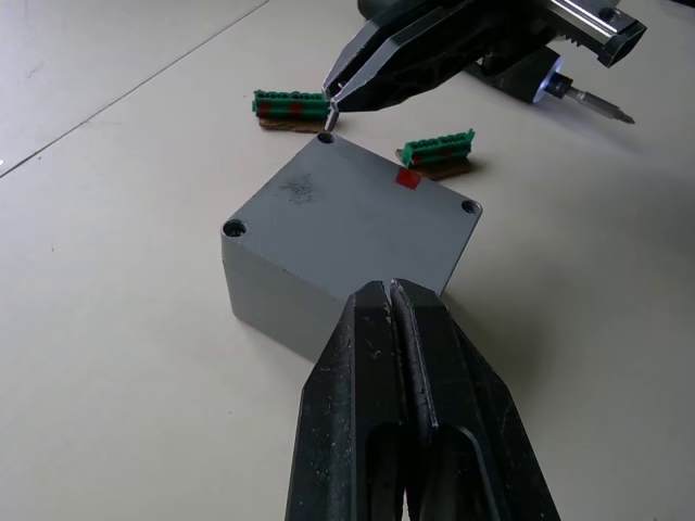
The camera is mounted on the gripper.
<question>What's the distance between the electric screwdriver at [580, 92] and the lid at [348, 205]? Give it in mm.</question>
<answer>About 258 millimeters, straight-line.</answer>
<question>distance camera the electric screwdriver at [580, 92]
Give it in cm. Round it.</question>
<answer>32 centimeters from the camera.</answer>
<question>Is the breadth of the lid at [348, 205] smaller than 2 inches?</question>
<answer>Nope.</answer>
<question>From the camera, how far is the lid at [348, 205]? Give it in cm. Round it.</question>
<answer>About 16 centimeters.</answer>
